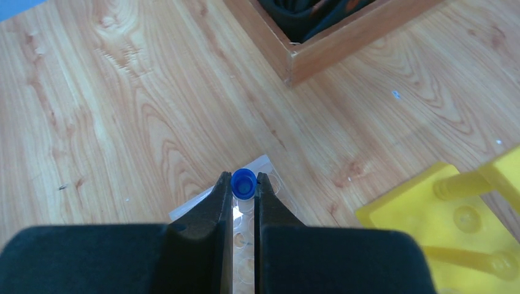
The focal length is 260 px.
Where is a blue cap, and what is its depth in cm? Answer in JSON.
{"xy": [243, 177], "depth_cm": 12.9}
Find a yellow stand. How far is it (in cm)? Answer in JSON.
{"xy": [434, 208], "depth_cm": 17.8}
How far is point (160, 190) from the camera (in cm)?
21.2
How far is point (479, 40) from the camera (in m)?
0.230
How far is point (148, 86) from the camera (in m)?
0.243
